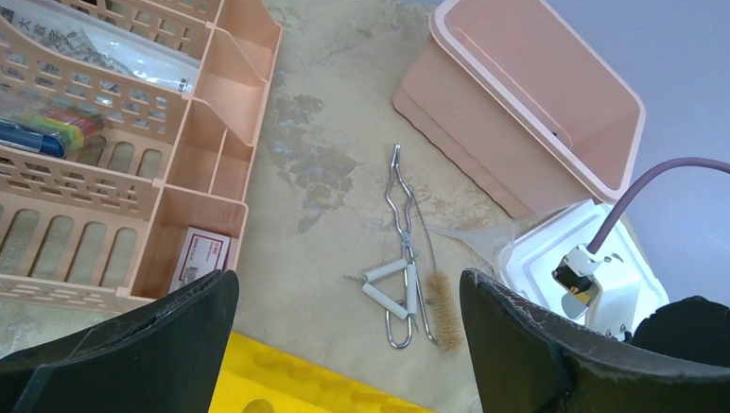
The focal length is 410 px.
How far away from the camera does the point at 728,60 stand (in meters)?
0.558

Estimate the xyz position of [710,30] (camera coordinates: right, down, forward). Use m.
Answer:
(0.493, -0.250, 0.571)

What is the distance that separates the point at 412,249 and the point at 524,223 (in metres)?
0.191

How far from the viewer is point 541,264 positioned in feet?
1.748

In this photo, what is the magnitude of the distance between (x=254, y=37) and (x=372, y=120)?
0.168 meters

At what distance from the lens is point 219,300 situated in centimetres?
12.9

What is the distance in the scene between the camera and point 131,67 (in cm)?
36.3

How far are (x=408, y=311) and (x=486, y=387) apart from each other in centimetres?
32.4

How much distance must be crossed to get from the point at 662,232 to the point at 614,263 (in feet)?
1.475

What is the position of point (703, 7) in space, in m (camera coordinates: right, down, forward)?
(0.486, -0.286, 0.576)

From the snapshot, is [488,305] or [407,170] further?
[407,170]

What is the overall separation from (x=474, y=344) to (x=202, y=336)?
83mm

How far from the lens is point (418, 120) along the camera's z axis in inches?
20.65

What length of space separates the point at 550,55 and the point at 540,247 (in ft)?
0.868

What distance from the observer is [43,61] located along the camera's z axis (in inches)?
11.77

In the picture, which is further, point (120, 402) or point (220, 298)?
point (220, 298)

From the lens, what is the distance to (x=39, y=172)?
0.285 metres

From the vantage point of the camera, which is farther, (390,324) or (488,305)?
(390,324)

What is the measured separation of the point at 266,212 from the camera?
413 mm

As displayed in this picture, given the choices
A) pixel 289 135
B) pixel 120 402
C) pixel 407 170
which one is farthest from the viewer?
pixel 407 170

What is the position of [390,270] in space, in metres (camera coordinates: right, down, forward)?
(0.027, 0.070, 0.440)

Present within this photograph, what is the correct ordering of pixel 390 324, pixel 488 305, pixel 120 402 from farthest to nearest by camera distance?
pixel 390 324, pixel 488 305, pixel 120 402

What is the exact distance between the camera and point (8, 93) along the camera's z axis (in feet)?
1.026
